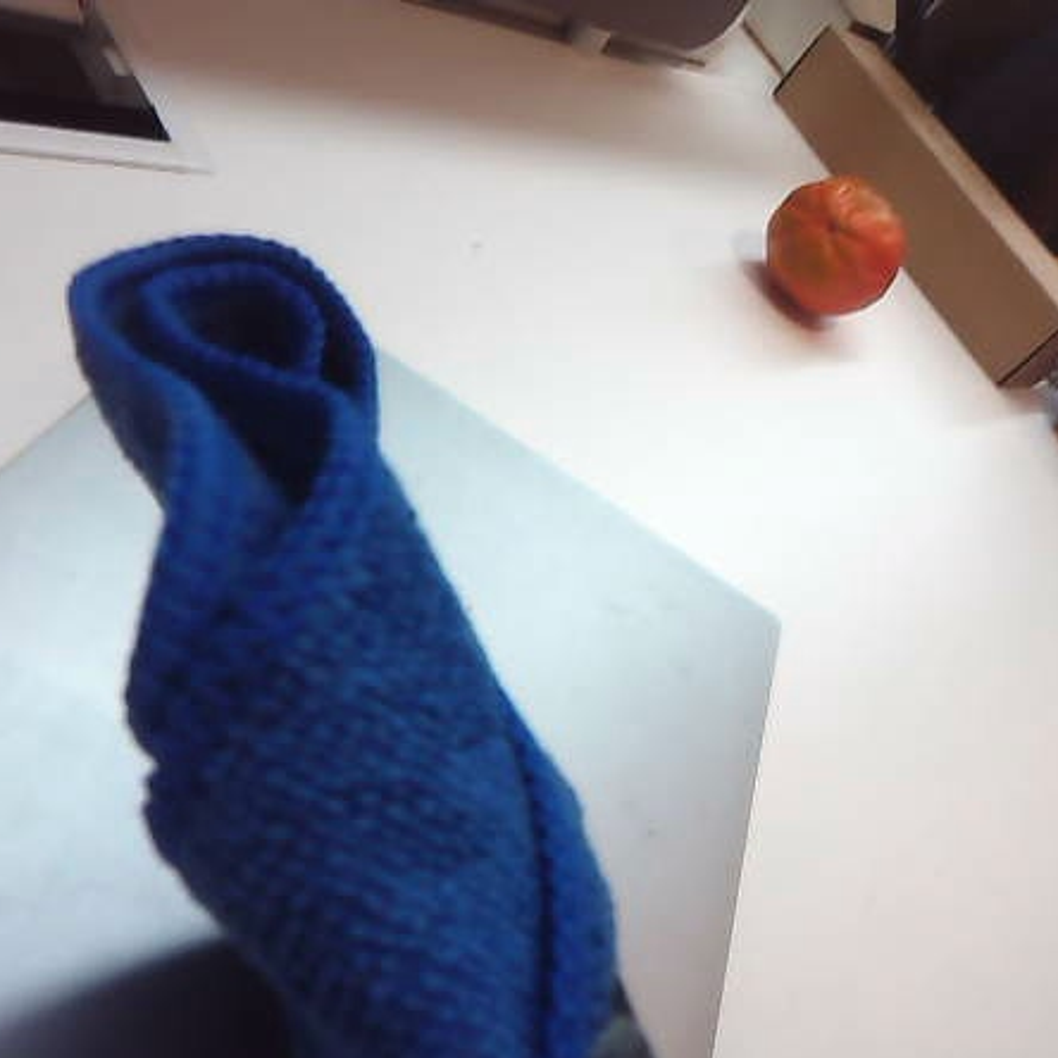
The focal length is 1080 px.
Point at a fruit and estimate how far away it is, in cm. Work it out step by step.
Position in the image: (837, 244)
Opposite edges: (782, 201), (879, 299)
Apparent span = √((879 - 782)² + (299 - 201)²) = 138 px
Real span ≈ 7.8 cm
Depth = focal length · real span / apparent span = 1080 · 7.8 / 138 = 61.0 cm
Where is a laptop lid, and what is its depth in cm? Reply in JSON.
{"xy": [649, 642], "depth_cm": 36.8}
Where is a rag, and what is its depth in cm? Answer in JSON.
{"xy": [327, 716], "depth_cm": 9.7}
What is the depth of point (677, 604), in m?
0.388
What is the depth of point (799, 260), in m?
0.610
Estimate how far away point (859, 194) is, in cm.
61.0
